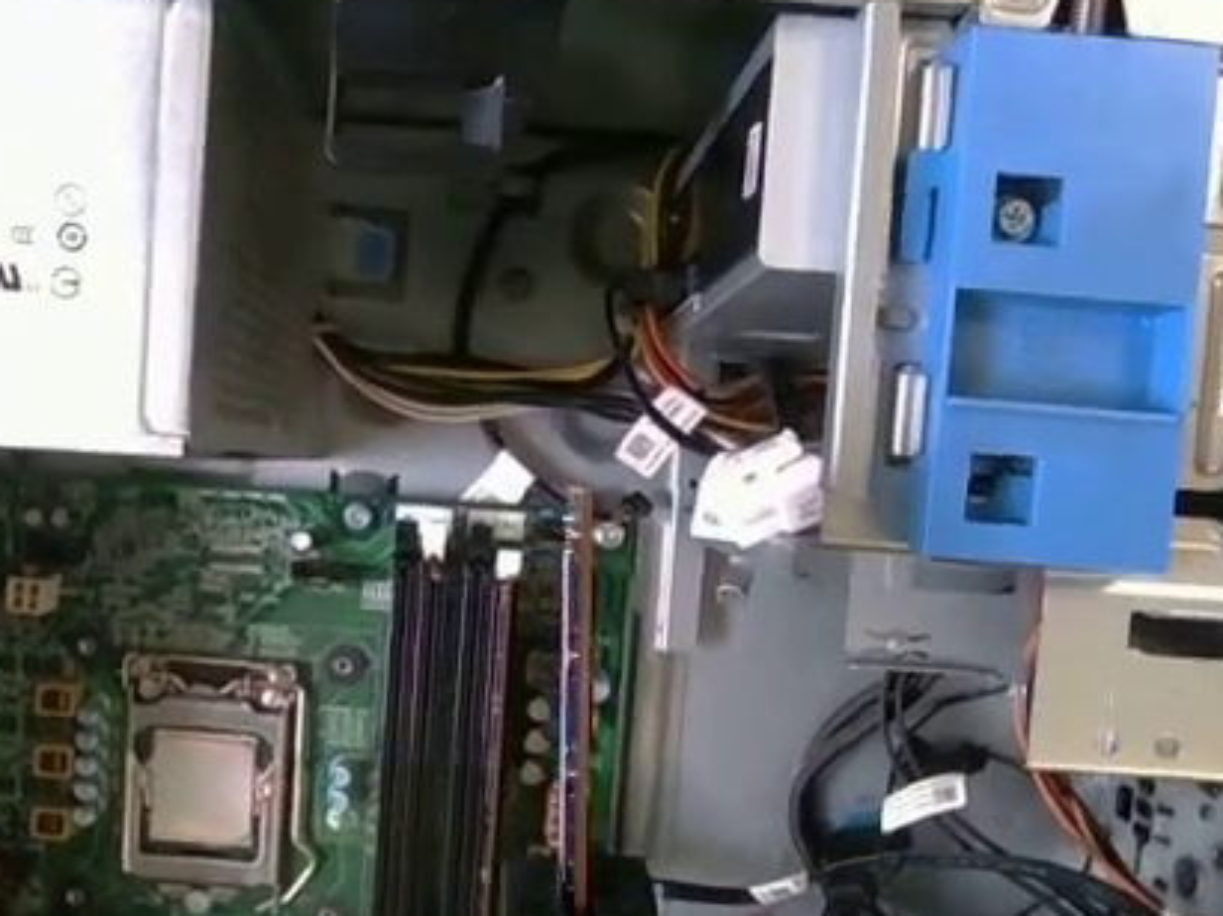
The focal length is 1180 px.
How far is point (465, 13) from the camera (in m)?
0.189
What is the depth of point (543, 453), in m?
0.347
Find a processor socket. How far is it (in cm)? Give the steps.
Position in the image: (212, 792)
Opposite edges: (215, 661), (215, 884)
Apparent size = 884 - 661 = 223 px
Physical size ≈ 6.6 cm
Distance from the camera = focal length * physical size / apparent size = 1180 * 6.6 / 223 = 34.9 cm
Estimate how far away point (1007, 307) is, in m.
0.186
